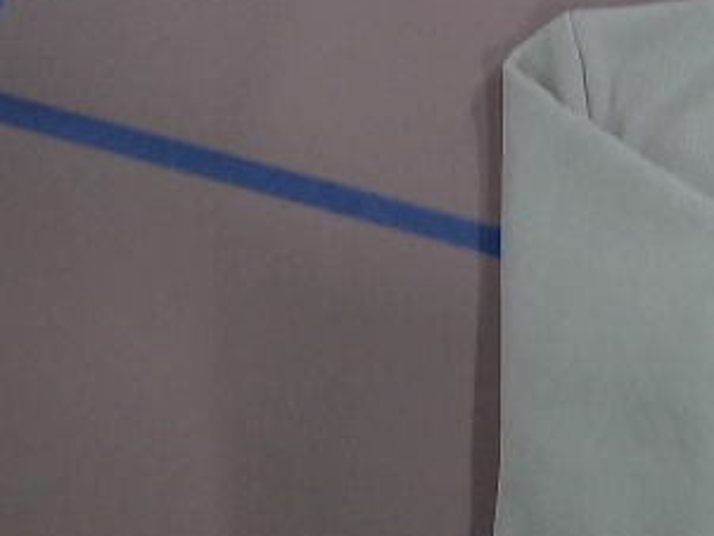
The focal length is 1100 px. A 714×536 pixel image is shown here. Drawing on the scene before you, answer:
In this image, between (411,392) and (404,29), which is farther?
(404,29)

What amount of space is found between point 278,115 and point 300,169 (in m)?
0.020

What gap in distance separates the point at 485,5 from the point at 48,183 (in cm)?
15.9

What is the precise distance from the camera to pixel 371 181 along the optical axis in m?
0.373

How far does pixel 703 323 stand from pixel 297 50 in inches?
6.54

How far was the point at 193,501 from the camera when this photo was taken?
0.352 meters

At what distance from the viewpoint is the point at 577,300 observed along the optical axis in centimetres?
36.1

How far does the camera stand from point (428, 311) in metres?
0.365

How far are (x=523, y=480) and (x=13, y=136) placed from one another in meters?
0.200

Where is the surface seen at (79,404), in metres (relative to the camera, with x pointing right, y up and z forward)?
(-0.085, -0.042, 0.358)

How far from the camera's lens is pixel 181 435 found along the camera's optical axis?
0.356 metres

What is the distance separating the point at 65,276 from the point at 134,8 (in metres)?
0.094

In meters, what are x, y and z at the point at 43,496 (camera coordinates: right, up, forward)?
(-0.094, -0.069, 0.353)

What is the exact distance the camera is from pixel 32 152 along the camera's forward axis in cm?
37.4

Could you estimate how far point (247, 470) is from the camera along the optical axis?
13.95 inches

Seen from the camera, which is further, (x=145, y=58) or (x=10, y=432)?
(x=145, y=58)

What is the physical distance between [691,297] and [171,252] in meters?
0.172

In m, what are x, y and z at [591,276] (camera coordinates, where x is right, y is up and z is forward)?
(0.078, -0.003, 0.363)

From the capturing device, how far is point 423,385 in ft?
1.181

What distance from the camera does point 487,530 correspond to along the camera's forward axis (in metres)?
0.352
